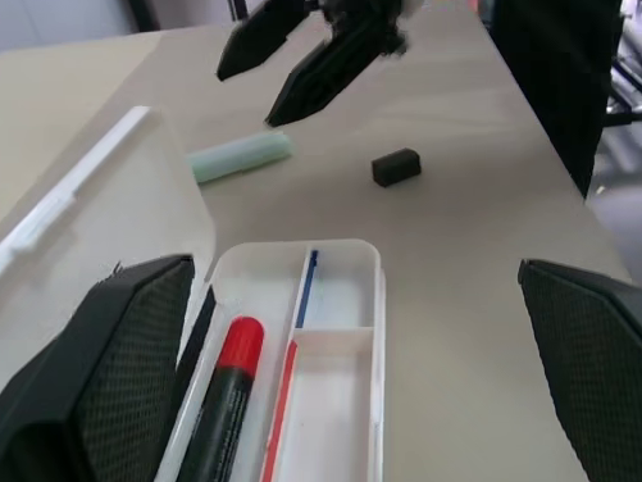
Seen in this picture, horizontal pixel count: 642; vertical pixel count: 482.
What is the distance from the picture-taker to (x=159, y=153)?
21.5 centimetres

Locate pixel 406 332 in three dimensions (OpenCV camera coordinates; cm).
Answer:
(4.0, 4.3, 23.6)

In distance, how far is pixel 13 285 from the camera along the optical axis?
13.0 cm

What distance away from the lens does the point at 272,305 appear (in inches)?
10.10

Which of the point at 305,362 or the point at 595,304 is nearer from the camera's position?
the point at 595,304

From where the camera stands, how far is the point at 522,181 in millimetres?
321

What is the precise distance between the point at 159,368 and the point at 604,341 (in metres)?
0.069

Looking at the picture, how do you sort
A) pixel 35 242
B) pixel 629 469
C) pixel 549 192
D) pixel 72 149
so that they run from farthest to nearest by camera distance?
pixel 72 149
pixel 549 192
pixel 35 242
pixel 629 469

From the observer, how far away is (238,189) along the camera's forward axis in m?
0.352

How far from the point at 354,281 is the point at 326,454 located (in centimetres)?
9.6

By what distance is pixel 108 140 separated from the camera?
184 mm

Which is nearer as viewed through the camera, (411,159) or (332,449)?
(332,449)

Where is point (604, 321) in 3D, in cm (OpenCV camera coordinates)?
(4.1, 1.2, 7.3)

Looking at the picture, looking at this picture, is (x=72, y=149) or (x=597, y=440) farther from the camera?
(x=72, y=149)

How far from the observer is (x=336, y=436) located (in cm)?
19.6

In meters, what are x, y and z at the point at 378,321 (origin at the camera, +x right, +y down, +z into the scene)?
(0.026, 0.036, 0.230)

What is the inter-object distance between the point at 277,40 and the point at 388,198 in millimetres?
121

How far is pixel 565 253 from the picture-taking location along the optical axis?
0.263 metres

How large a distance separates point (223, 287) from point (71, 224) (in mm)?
110

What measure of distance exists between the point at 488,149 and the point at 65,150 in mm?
363

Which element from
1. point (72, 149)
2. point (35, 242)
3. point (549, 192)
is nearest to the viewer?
point (35, 242)

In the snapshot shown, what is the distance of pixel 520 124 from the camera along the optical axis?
14.94 inches

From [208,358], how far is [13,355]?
101 millimetres
